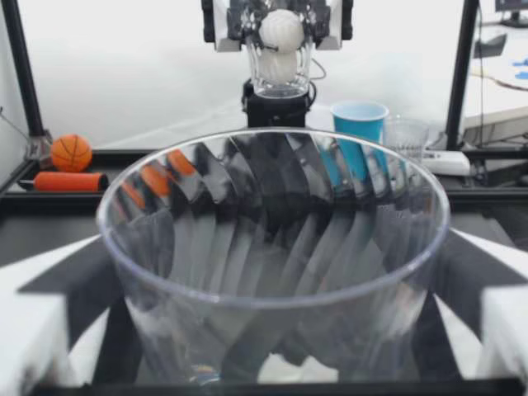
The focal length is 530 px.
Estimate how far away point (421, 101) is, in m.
1.013
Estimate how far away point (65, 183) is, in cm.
81.9
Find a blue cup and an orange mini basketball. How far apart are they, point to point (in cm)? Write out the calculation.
Blue cup: pixel (359, 124), depth ≈ 82.3 cm
Orange mini basketball: pixel (71, 152), depth ≈ 88.1 cm
Gap across the image ≈ 47.5 cm
Depth gap = 88.1 - 82.3 = 5.8 cm
Straight-line distance = √(gap across the image² + depth gap²) = √(47.5² + 5.8²) = 47.9 cm
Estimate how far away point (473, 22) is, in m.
0.852
